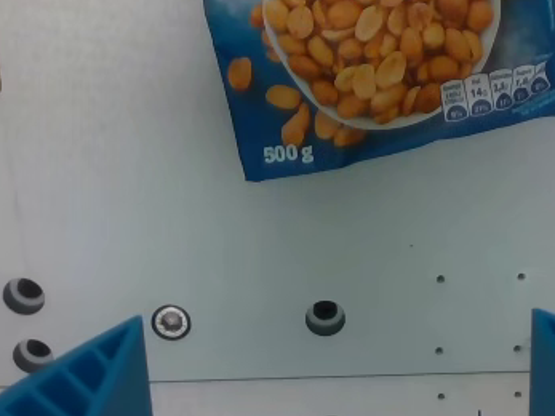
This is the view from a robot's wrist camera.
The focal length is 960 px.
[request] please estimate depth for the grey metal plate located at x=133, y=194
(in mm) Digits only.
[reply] 418
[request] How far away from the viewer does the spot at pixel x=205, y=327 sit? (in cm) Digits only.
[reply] 43.7
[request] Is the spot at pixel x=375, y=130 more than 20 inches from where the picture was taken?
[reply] no
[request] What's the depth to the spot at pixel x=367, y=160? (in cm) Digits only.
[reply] 40.9
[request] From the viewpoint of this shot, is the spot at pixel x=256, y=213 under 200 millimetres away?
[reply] no
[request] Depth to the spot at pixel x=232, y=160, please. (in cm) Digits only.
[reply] 41.1
